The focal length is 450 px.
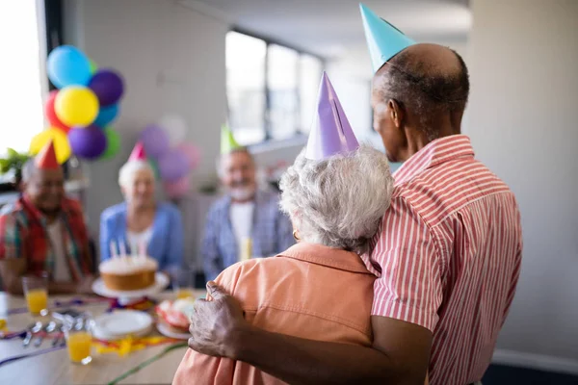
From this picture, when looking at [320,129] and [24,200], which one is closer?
[320,129]

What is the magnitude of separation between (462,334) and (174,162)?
334cm

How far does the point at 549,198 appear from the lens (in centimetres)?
267

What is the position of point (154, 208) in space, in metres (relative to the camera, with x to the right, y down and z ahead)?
(-0.82, 0.10, 2.79)

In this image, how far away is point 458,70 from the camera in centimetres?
105

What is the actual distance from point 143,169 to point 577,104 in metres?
2.52

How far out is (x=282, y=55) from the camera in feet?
27.5

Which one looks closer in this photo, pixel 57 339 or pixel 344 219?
pixel 344 219

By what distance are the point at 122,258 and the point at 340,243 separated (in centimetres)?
126

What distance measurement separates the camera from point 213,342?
2.74 feet

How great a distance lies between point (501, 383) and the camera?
8.64 feet

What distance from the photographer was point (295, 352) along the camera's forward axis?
0.78 m

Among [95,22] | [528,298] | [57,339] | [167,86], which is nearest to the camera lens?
[57,339]

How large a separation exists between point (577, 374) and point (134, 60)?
402cm

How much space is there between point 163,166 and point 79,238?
5.38 ft

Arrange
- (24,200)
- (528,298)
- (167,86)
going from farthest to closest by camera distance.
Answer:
(167,86) > (528,298) > (24,200)

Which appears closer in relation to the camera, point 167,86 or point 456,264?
point 456,264

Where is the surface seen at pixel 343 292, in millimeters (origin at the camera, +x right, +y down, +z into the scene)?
(103, 189, 861)

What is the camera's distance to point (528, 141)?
2670mm

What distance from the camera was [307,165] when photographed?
2.98 ft

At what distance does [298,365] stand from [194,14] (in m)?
4.68

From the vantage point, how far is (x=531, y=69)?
2611 mm

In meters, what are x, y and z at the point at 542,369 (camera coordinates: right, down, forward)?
(1.55, 1.08, 2.78)
